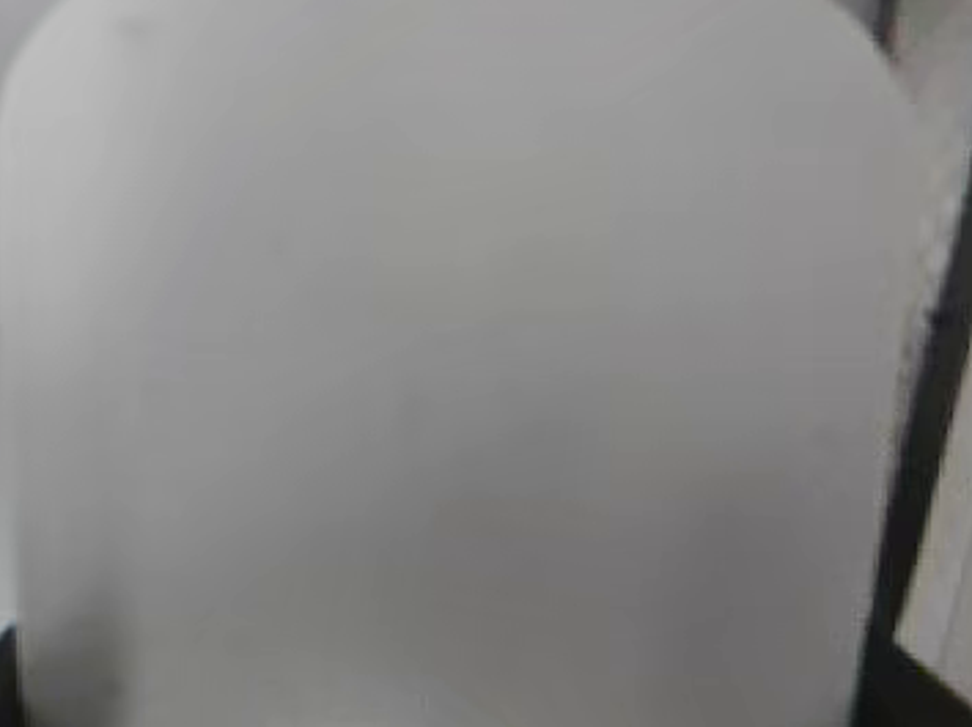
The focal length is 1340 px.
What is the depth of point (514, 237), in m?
0.086
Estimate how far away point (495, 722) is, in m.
0.094
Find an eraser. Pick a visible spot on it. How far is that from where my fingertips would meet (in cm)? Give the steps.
Where the fingertips would meet: pixel (427, 687), depth ≈ 12.1 cm
Eraser: pixel (435, 511), depth ≈ 9.1 cm
Forward = object depth - fingertip depth = 9.1 - 12.1 = -3.0 cm
Right of the fingertips ≈ 0.1 cm
Down from the fingertips ≈ -1.8 cm
Distance = sqrt(forward^2 + right^2 + down^2) = sqrt((-3.0)^2 + 0.1^2 + (-1.8)^2) = 3.5 cm
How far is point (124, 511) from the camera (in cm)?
9.1
